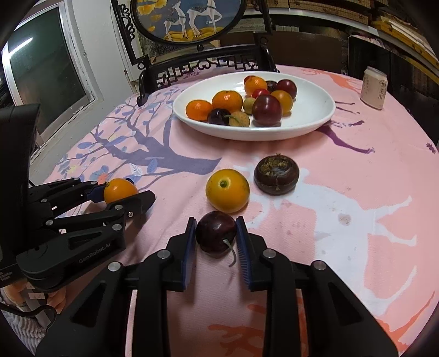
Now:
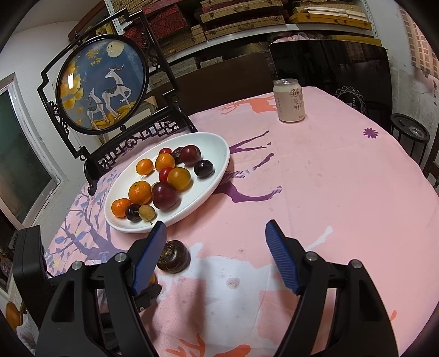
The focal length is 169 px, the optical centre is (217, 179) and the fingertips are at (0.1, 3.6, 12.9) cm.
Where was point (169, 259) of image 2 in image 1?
[282, 173]
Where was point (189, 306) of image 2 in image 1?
[295, 240]
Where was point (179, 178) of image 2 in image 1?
[284, 100]
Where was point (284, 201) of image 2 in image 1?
[380, 160]
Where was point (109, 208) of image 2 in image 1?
[183, 107]
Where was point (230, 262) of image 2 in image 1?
[340, 196]
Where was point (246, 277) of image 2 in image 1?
[356, 216]
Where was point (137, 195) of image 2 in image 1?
[228, 101]
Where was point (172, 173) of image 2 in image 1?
[276, 94]
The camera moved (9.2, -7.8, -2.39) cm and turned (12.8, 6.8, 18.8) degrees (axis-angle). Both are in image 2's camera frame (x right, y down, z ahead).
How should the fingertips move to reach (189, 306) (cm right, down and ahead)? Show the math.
Match in image 1: (295, 240)
Lens distortion: too large to triangulate
Depth by eye ≈ 13.5 cm
Right of the camera ≈ -2.8 cm
Down from the camera ≈ 13.0 cm
From the fingertips = (right, down, depth) - fingertips = (-2.8, 13.0, 13.5) - (0.1, 3.6, 12.9) = (-2.9, 9.4, 0.6) cm
Between the fingers? no
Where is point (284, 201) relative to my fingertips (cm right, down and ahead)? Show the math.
Match in image 1: (380, 160)
Lens distortion: too large to triangulate
Depth by eye ≈ 19.5 cm
Right of the camera ≈ 8.3 cm
Down from the camera ≈ 2.7 cm
From the fingertips = (right, down, depth) - fingertips = (8.3, 2.7, 19.5) - (0.1, 3.6, 12.9) = (8.2, -0.9, 6.6) cm
Between the fingers? no
